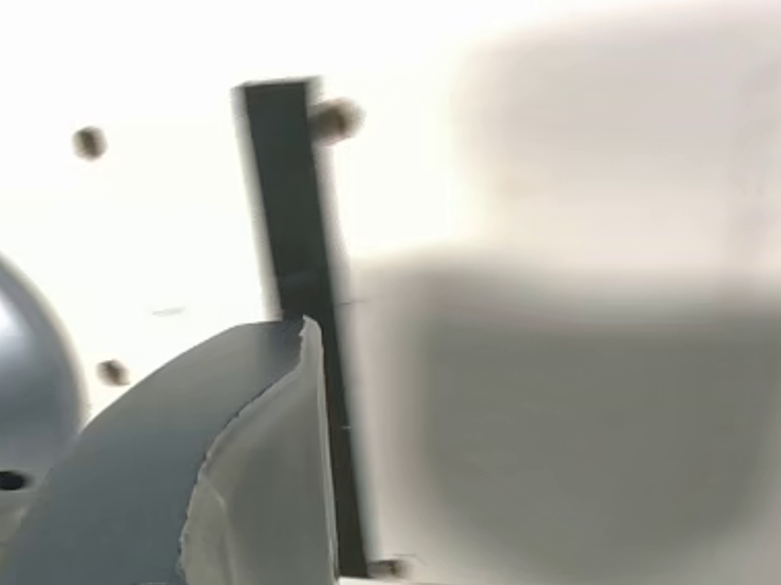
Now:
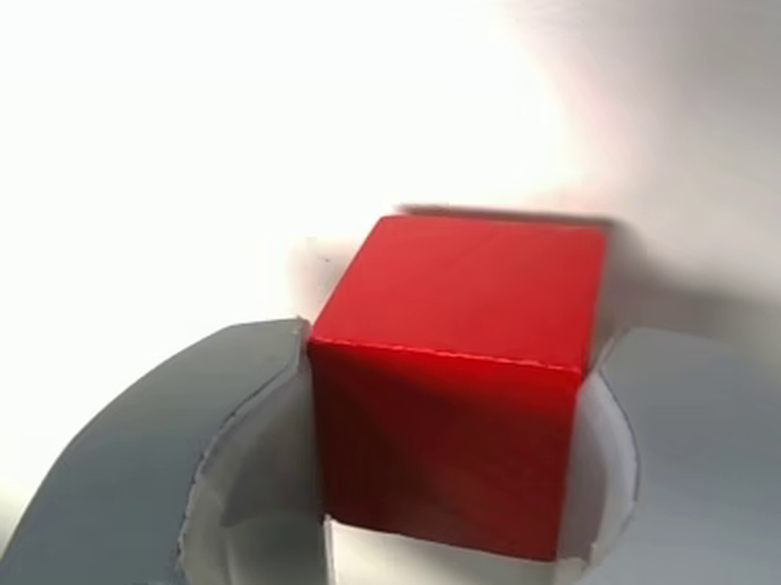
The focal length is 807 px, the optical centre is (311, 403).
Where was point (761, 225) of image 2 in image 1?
out of view
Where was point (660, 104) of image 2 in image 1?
out of view
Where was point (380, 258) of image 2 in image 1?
out of view
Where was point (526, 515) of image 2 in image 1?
out of view
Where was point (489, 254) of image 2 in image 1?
out of view
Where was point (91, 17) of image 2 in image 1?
out of view
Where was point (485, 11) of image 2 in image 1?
out of view
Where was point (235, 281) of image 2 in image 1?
out of view
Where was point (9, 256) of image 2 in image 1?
out of view
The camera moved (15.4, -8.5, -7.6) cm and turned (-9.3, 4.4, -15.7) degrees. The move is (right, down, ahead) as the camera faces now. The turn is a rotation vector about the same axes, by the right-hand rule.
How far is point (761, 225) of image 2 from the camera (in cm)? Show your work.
Same point in image 1: out of view, so can't triangulate
Estimated depth ≈ 13.5 cm
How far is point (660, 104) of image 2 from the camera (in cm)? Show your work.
Same point in image 1: out of view, so can't triangulate
Estimated depth ≈ 13.0 cm
